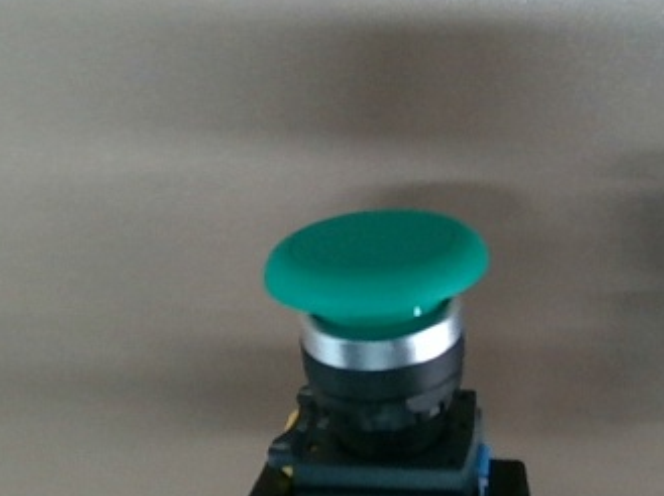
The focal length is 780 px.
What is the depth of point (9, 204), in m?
0.208
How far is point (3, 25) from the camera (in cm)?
19.5
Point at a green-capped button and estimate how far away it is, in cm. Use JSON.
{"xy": [376, 271], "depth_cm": 12.9}
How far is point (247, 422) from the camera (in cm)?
22.5
